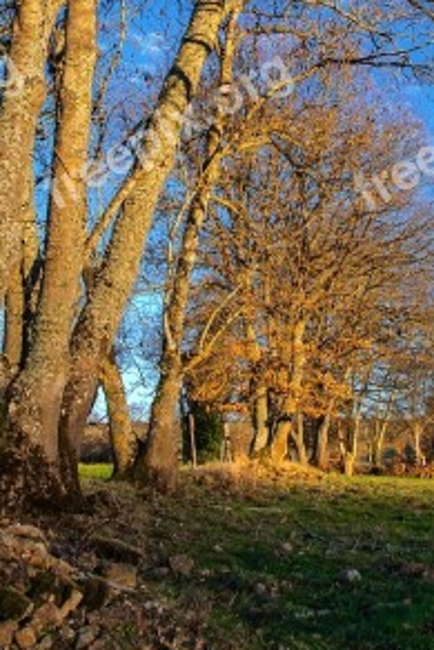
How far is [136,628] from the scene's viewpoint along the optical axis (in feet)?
16.2

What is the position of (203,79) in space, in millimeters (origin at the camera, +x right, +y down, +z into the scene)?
(-273, -4991, 18642)

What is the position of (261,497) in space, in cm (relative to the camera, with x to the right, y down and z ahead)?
(60, 228, 1297)

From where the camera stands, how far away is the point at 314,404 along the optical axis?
76.3 ft

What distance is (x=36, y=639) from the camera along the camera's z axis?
15.6 ft

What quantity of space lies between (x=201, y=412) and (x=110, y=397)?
8.93m

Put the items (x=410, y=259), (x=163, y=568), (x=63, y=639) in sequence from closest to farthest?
(x=63, y=639)
(x=163, y=568)
(x=410, y=259)

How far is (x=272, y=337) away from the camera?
2205 cm

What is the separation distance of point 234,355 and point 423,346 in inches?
441

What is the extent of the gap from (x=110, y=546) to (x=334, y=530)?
327 centimetres

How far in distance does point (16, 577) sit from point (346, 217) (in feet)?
64.0

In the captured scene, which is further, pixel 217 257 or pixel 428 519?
pixel 217 257

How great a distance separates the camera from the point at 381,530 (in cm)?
958

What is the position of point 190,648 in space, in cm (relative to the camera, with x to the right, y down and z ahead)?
(-13, 156, 482)

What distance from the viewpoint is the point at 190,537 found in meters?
7.74

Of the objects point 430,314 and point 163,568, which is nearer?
point 163,568

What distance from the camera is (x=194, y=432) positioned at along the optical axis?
24.1 meters

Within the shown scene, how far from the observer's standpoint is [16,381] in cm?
844

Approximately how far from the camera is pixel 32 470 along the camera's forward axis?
8147 mm

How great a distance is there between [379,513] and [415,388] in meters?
25.7

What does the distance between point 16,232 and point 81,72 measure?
2706mm

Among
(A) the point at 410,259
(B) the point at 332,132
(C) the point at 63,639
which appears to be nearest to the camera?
(C) the point at 63,639
